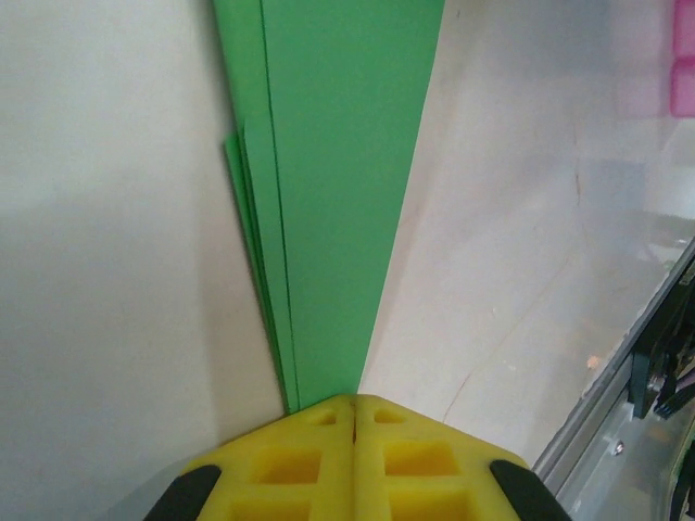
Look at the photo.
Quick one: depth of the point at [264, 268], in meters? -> 0.071 m.
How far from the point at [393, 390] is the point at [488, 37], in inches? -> 3.4 in.
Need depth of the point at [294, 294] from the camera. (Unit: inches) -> 3.0 in.
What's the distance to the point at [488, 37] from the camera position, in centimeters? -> 9.7 cm.
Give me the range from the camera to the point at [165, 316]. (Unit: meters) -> 0.063 m.
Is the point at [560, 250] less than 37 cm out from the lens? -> Yes.
